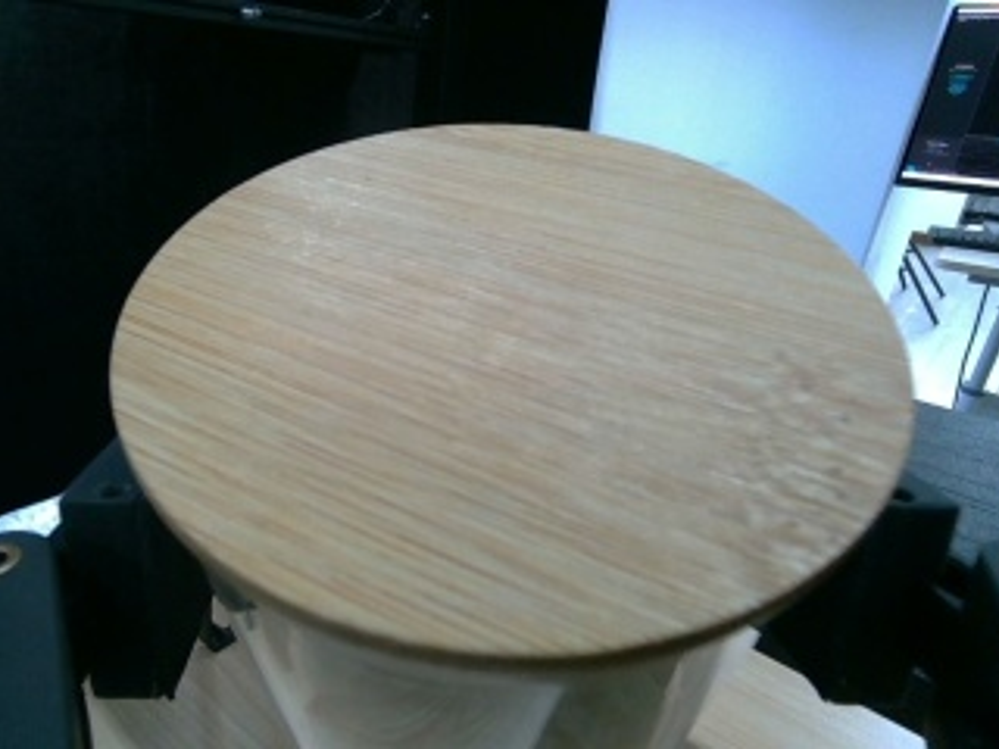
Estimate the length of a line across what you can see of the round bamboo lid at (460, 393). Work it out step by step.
Physical span ≈ 8.4 cm
Edge pixels: (113, 393), (910, 393)
Apparent span = 910 − 113 = 797 px
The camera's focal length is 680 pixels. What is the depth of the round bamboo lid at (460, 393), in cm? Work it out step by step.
Depth = focal length × physical span / apparent span = 680 × 8.4 / 797 = 7.2 cm
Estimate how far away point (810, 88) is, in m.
1.495
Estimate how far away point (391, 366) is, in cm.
7.5
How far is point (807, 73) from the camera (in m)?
1.491
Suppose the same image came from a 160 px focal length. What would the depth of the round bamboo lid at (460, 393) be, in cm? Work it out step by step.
Depth = focal length × physical span / apparent span = 160 × 8.4 / 797 = 1.7 cm
